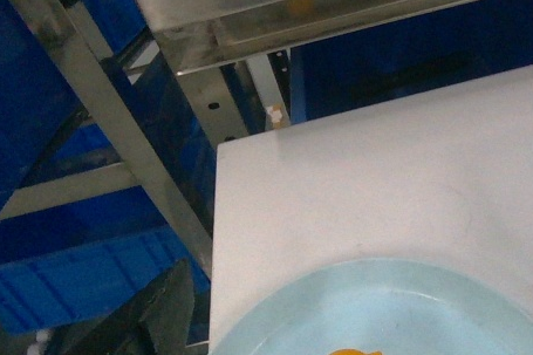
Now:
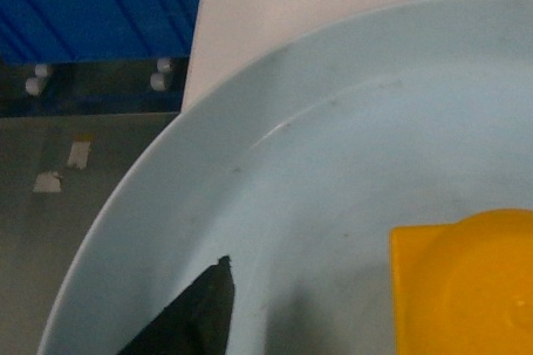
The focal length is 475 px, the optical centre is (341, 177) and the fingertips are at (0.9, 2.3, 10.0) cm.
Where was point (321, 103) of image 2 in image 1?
[283, 324]
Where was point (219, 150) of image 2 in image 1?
out of view
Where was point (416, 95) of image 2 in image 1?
[328, 310]
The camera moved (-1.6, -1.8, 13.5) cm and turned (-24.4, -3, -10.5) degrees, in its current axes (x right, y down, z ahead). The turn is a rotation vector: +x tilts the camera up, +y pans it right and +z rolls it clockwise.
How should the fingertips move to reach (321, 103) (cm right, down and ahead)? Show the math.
Match in image 1: (283, 324)
Lens distortion: small, but there's too little parallax to triangulate reliably
Depth ≈ 12.6 cm
Right of the camera = (x - centre x) * depth / focal length = (321 - 341) * 12.6 / 475 = -0.5 cm
Down from the camera = (y - centre y) * depth / focal length = (103 - 177) * 12.6 / 475 = -2.0 cm
Offset = (right, down, depth) - fingertips = (-0.5, -2.0, 12.6) - (0.9, 2.3, 10.0) = (-1.4, -4.3, 2.6) cm
Between the fingers? no
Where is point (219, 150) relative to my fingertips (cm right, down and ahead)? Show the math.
Match in image 1: out of view, so can't triangulate
Depth ≈ 11.8 cm
Right of the camera = (x - centre x) * depth / focal length = (219 - 341) * 11.8 / 475 = -3.0 cm
Down from the camera = (y - centre y) * depth / focal length = (150 - 177) * 11.8 / 475 = -0.7 cm
Offset = (right, down, depth) - fingertips = (-3.0, -0.7, 11.8) - (0.9, 2.3, 10.0) = (-3.9, -3.0, 1.8) cm
Between the fingers? no
